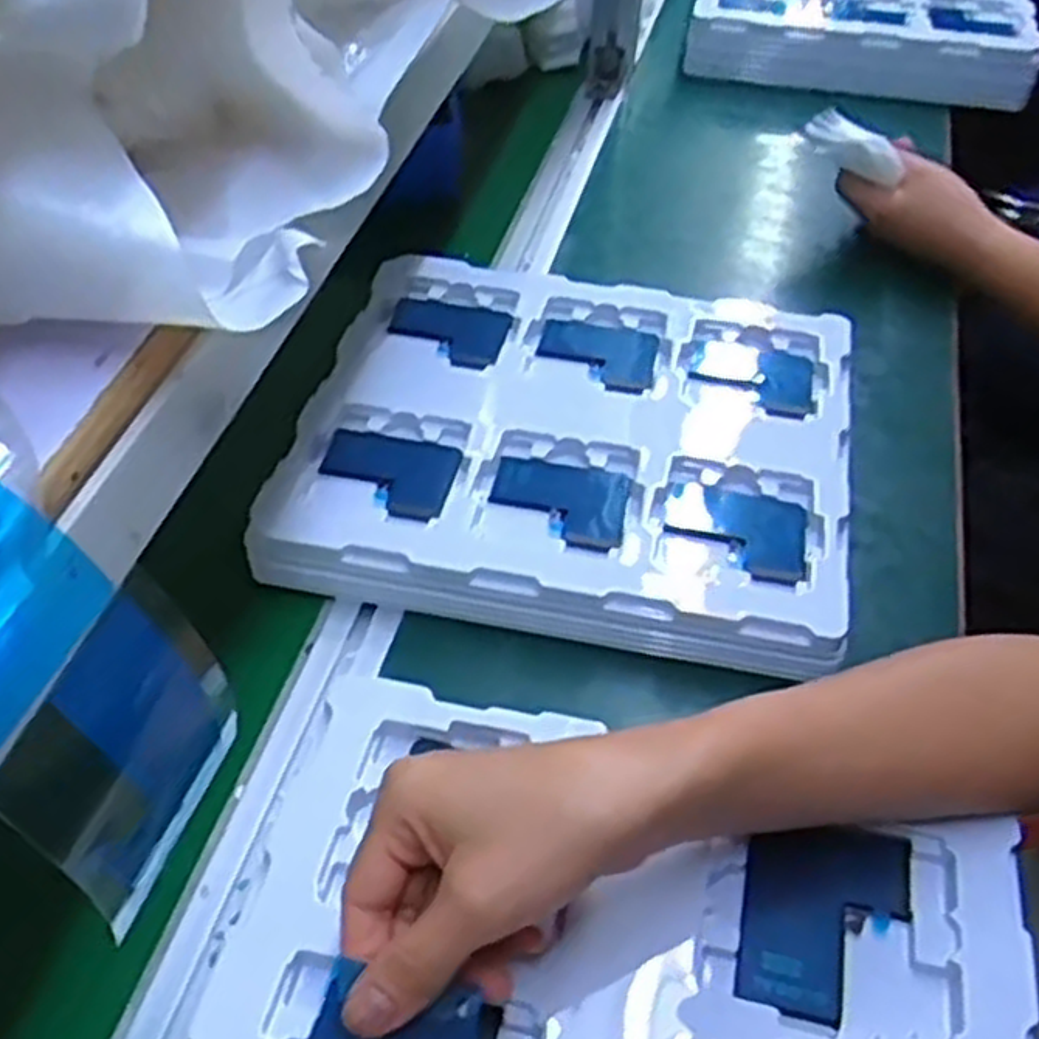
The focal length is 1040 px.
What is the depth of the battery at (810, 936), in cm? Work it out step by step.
Opposite edges: (824, 829), (825, 1027)
Real size ≈ 7.4 cm
Size in pixels = √((825 - 824)² + (1027 - 829)²) = 198 px
Distance from the camera = focal length × real size / size in pixels = 1040 × 7.4 / 198 = 38.9 cm
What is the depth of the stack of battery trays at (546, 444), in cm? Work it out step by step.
Opposite edges: (252, 506), (849, 606)
Real size ≈ 37.1 cm
Size in pixels = √((849 - 252)² + (606 - 506)²) = 605 px
Distance from the camera = focal length × real size / size in pixels = 1040 × 37.1 / 605 = 63.8 cm
